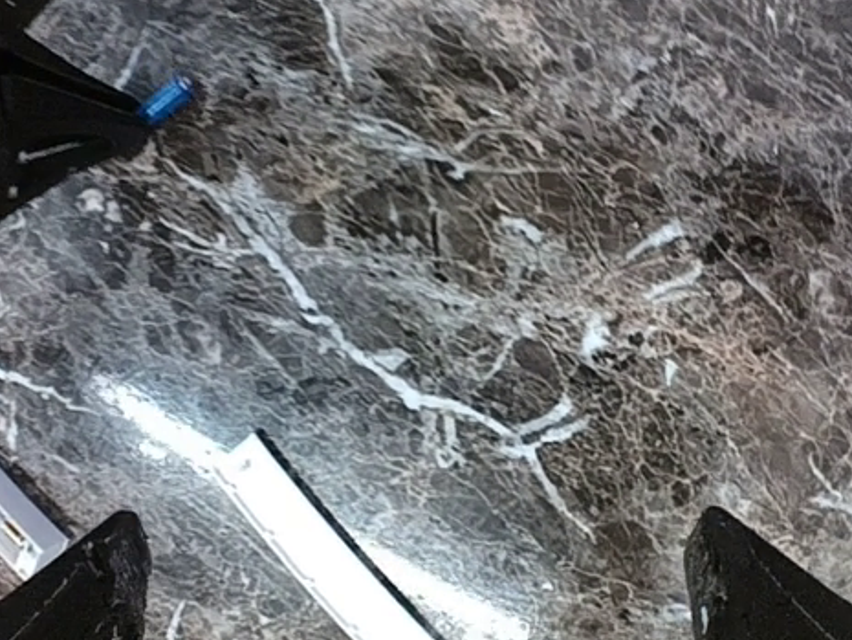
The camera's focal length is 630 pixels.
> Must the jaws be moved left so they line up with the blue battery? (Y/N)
Y.
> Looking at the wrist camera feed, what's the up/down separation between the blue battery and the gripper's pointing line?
34 mm up.
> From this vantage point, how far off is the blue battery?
246 mm.
